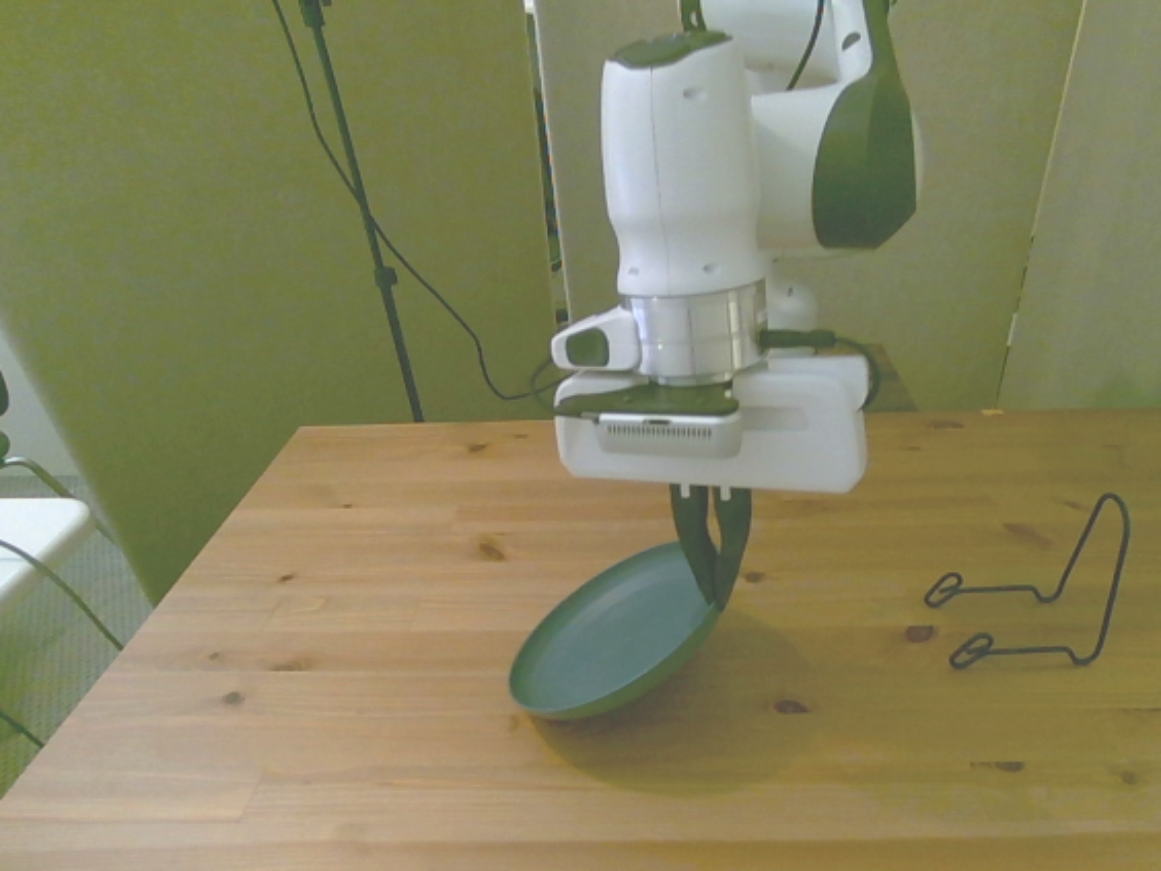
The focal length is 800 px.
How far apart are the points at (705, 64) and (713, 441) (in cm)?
20.6
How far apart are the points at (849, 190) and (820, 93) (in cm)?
6.3
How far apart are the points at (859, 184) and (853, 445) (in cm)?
15.0
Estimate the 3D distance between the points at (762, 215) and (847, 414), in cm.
13.7
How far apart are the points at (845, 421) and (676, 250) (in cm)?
13.4
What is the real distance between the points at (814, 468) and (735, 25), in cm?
37.4
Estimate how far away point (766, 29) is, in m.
0.603
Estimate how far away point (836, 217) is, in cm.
47.4
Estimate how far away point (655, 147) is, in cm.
40.5
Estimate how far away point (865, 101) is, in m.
0.453
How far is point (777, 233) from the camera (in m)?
0.496
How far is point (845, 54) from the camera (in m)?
0.520
